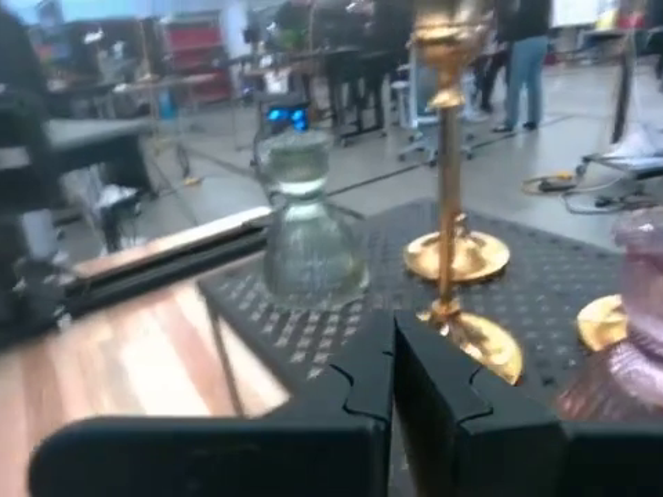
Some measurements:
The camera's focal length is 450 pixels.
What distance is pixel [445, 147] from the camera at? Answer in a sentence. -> The z-distance from the camera to pixel [445, 147] is 6 inches.
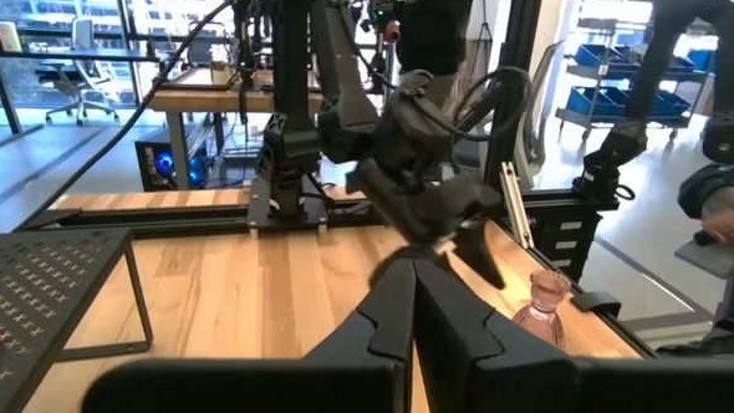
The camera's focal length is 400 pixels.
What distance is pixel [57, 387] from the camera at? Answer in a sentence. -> The z-distance from the camera to pixel [57, 387] is 15 inches.
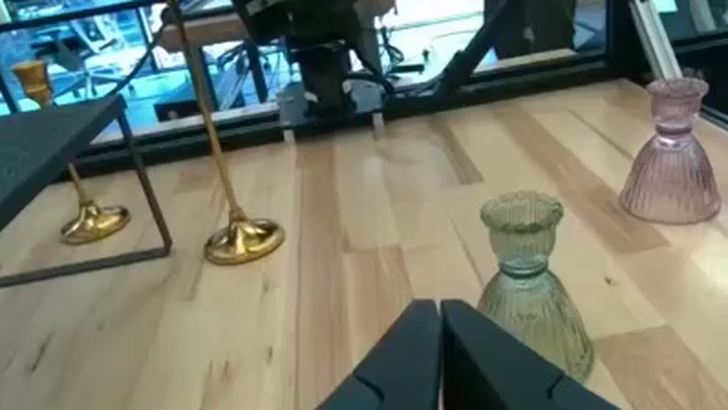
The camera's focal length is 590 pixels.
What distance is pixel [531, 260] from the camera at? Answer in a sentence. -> The z-distance from the camera to pixel [531, 260] is 11 inches.
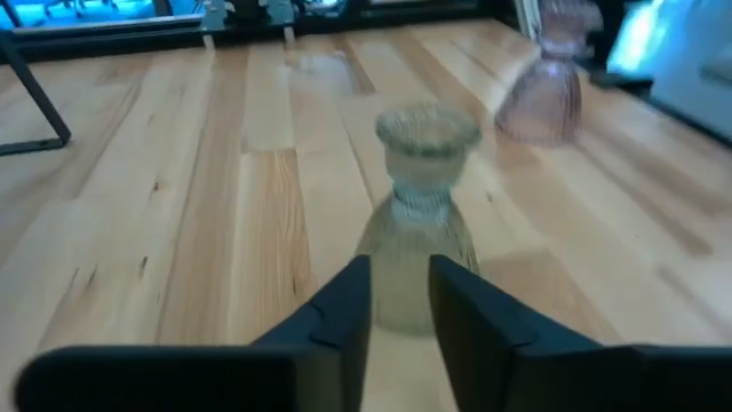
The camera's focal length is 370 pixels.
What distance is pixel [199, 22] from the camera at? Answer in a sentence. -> The z-distance from the camera to pixel [199, 22] is 21 inches.
